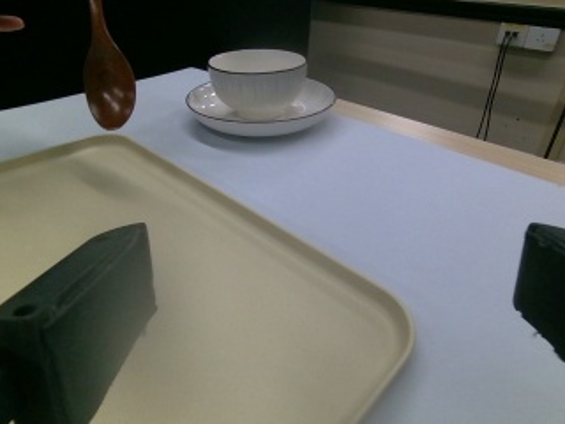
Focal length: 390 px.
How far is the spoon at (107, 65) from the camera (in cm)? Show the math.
Physical size ≈ 3.4 cm
Endpoints: (85, 65), (129, 65)
Size in the image = 129 - 85 = 44 px
Depth = focal length * physical size / size in the image = 390 * 3.4 / 44 = 30.1 cm
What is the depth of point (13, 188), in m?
0.335
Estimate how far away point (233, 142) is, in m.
0.424
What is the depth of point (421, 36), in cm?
141.8
